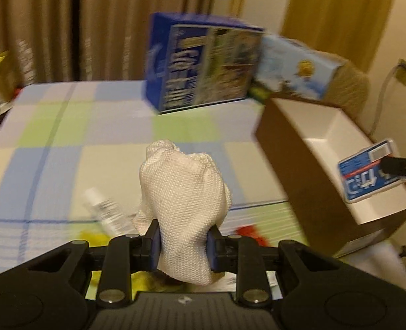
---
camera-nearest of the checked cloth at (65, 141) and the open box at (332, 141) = The checked cloth.
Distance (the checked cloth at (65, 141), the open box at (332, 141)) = 658 millimetres.
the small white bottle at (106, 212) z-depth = 322 millimetres.
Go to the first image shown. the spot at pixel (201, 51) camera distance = 501 millimetres.
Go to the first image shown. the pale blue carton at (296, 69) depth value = 594 millimetres.
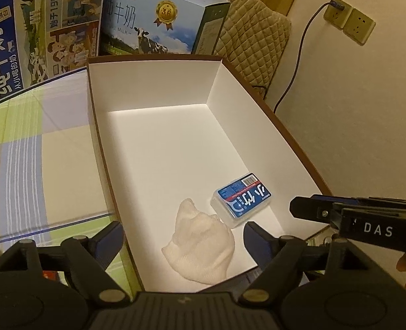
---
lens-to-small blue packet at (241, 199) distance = 342 millimetres.
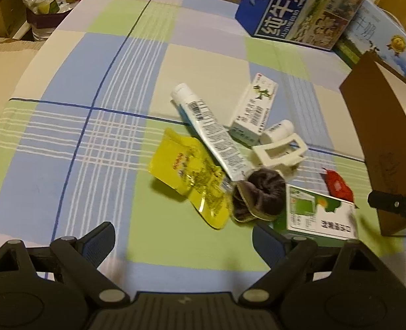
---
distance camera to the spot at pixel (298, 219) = 243 millimetres.
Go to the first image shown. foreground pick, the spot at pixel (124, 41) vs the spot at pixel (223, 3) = The spot at pixel (223, 3).
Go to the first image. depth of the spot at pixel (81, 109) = 517 millimetres.
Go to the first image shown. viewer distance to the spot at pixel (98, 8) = 1125 millimetres.
